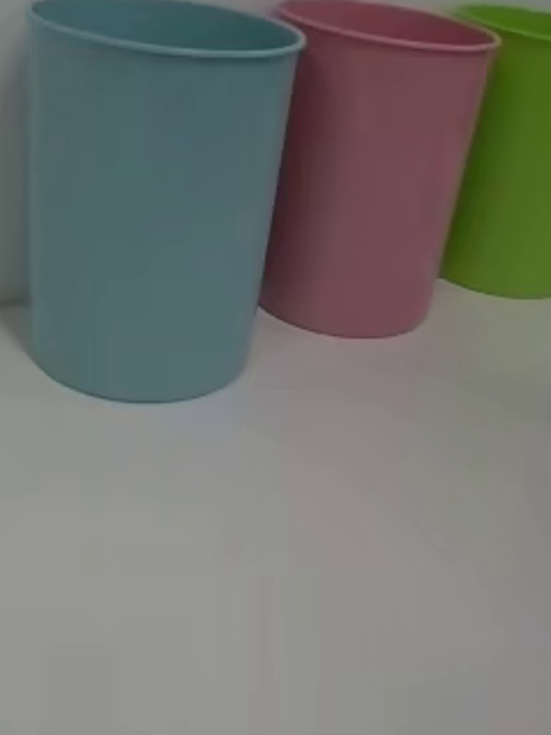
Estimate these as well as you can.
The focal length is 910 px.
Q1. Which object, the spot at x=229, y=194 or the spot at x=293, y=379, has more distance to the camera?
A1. the spot at x=293, y=379

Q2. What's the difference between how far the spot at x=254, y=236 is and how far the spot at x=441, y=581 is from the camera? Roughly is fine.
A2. approximately 0.08m

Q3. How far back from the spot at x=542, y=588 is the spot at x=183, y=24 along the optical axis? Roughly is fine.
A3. approximately 0.11m

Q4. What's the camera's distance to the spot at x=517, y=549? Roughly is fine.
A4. approximately 0.48m

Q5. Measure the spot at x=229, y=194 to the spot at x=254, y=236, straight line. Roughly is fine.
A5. approximately 0.04m

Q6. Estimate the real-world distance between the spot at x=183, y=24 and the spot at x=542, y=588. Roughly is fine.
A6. approximately 0.40m

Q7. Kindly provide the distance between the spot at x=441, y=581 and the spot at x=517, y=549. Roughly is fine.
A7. approximately 0.05m

